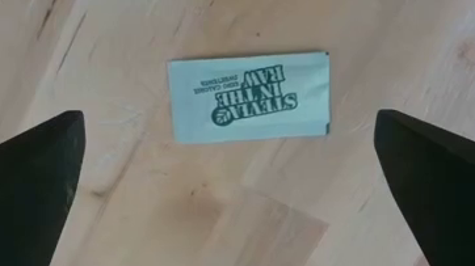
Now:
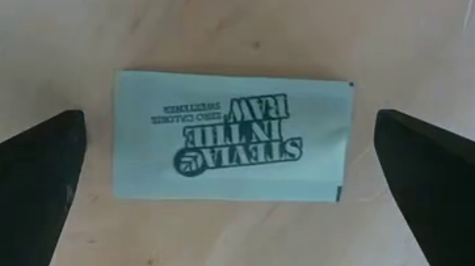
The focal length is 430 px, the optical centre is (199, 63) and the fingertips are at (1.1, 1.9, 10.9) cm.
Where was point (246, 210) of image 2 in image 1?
[264, 145]
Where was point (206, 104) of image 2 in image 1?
[228, 77]
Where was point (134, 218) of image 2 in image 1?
[191, 156]
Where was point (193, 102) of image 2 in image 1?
[220, 77]
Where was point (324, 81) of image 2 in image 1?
[307, 54]
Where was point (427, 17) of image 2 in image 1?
[377, 0]
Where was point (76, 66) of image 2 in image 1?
[142, 61]
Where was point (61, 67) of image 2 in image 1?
[132, 62]
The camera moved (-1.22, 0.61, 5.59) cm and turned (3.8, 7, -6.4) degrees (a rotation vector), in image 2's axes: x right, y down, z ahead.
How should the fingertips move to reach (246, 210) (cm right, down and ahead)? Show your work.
In image 1: (264, 145)
Lens distortion: small
Without the rotation = (264, 145) rotated by (-3.8, -7, 6.4) degrees = (200, 178)
Shift in x = 200 - 246 = -46 px
Pixels from centre = 200 - 199 = 1 px
Depth = (focal length × move right - pixels from centre × move ahead) / shift = (430 × (-1.22) - 1 × 5.59) / (-46) = (-524.6 - 5.59) / (-46) = -530.19 / (-46) = 11.5 cm
Right of the camera = (x - centre x) × depth / focal length = (246 - 199) × 11.5 / 430 = 1.3 cm
Down from the camera = (y - centre y) × depth / focal length = (210 - 63) × 11.5 / 430 = 3.9 cm
From the fingertips = (right, down, depth) - fingertips = (1.3, 3.9, 11.5) - (1.1, 1.9, 10.9) = (0.2, 2.0, 0.6) cm
If I closed now, would that point be between the fingertips? no
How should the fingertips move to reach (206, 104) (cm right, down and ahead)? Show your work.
In image 1: (228, 77)
Lens distortion: small
Without the rotation = (228, 77) rotated by (-3.8, -7, 6.4) degrees = (172, 106)
Shift in x = 172 - 206 = -34 px
Pixels from centre = 172 - 199 = -27 px
Depth = (focal length × move right - pixels from centre × move ahead) / shift = (430 × (-1.22) - (-27) × 5.59) / (-34) = (-524.6 - (-150.93)) / (-34) = -373.67 / (-34) = 11.0 cm
Right of the camera = (x - centre x) × depth / focal length = (206 - 199) × 11.0 / 430 = 0.2 cm
Down from the camera = (y - centre y) × depth / focal length = (104 - 63) × 11.0 / 430 = 1.0 cm
From the fingertips = (right, down, depth) - fingertips = (0.2, 1.0, 11.0) - (1.1, 1.9, 10.9) = (-0.9, -0.9, 0.1) cm
If I closed now, would that point be between the fingertips? yes
